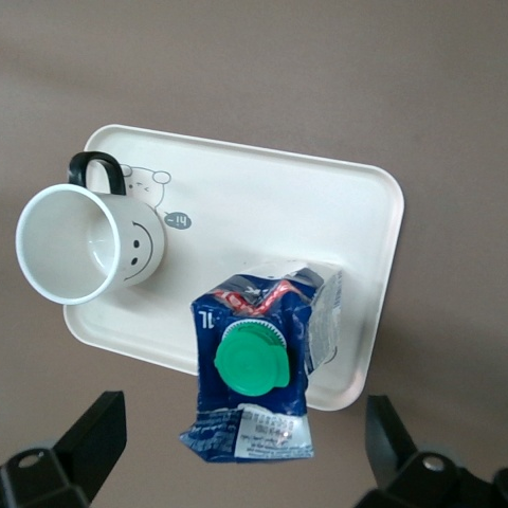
Of the two ends of the x-interval covering the cup at pixel (87,243) and the green cap at pixel (251,359), which, left or right, is set by the cup at pixel (87,243)? -> left
If only the right half of the picture were kept, would the cup at pixel (87,243) be cropped out? -> yes
